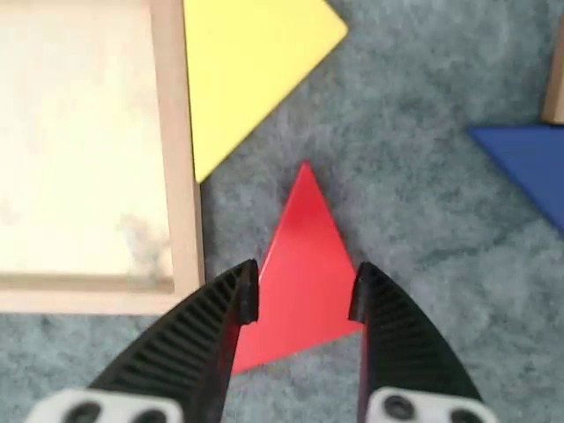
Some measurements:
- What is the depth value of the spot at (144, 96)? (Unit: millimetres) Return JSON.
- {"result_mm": 134}
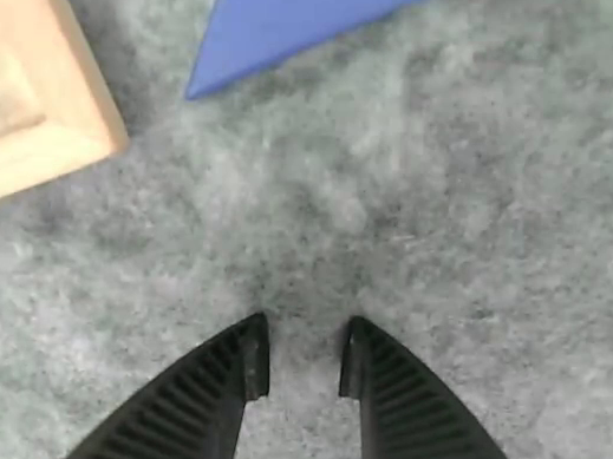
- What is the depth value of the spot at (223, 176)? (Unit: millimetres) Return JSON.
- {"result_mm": 111}
